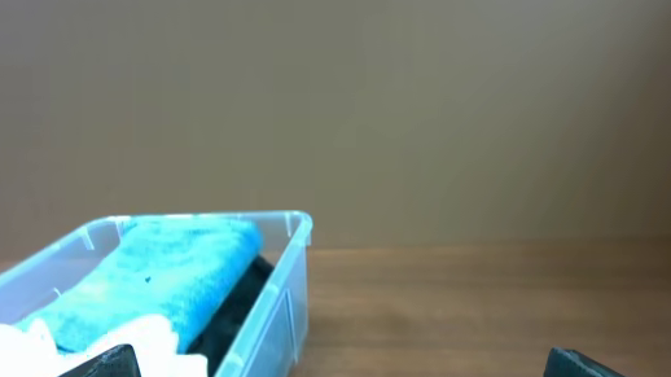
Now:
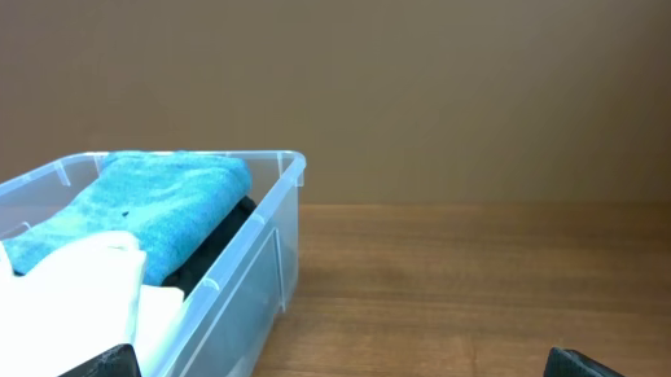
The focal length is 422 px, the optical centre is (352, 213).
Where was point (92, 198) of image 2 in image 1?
[116, 264]
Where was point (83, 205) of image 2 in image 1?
[108, 271]
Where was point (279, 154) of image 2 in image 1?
[287, 215]
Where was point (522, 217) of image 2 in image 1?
[519, 257]
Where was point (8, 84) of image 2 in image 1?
[32, 150]
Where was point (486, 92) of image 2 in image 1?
[478, 142]
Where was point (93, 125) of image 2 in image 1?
[110, 183]
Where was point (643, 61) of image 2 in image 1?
[623, 109]
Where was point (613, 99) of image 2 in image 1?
[598, 143]
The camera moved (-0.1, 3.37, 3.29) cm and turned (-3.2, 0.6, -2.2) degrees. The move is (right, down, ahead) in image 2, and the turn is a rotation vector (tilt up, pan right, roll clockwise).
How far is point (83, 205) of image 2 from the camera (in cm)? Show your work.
Same point in image 1: (108, 271)
Lens distortion: small
With the camera's turn undone = (108, 271) rotated by (3.2, -0.6, 2.2) degrees = (102, 238)
Parallax in y = 238 − 205 = 33 px
Pixels from centre = 238 − 213 = 25 px
Depth = (focal length × move down − pixels from centre × move ahead) ÷ parallax = (422 × 3.37 − 25 × 3.29) ÷ 33 = (1422.14 − 82.25) ÷ 33 = 1339.89 ÷ 33 = 40.6 cm
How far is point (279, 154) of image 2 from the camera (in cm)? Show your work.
Same point in image 1: (287, 215)
Lens distortion: small
With the camera's turn undone = (287, 215) rotated by (3.2, -0.6, 2.2) degrees = (283, 189)
Parallax in y = 189 − 154 = 35 px
Pixels from centre = 189 − 213 = -24 px
Depth = (focal length × move down − pixels from centre × move ahead) ÷ parallax = (422 × 3.37 − (-24) × 3.29) ÷ 35 = (1422.14 − (-78.96)) ÷ 35 = 1501.1 ÷ 35 = 42.9 cm
